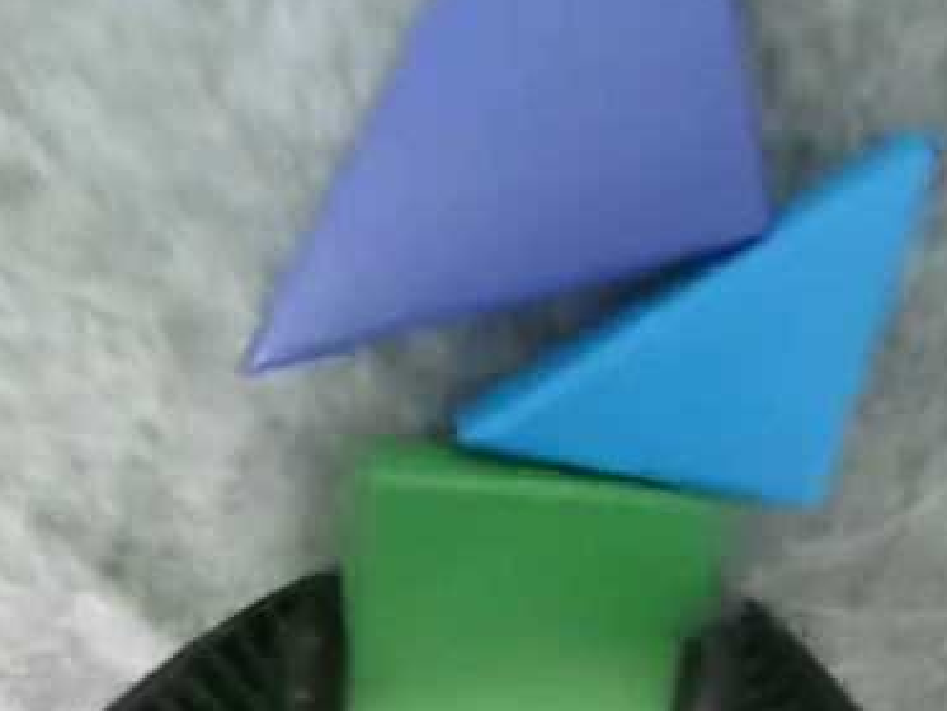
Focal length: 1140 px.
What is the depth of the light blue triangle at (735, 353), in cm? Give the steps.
Actual size ≈ 2.5 cm
Edge pixels: (686, 275), (822, 490)
Apparent size = √((822 - 686)² + (490 - 275)²) = 254 px
Distance from the camera = focal length · actual size / apparent size = 1140 · 2.5 / 254 = 11.2 cm
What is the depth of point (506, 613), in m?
0.11
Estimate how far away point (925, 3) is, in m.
0.10
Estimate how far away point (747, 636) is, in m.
0.12
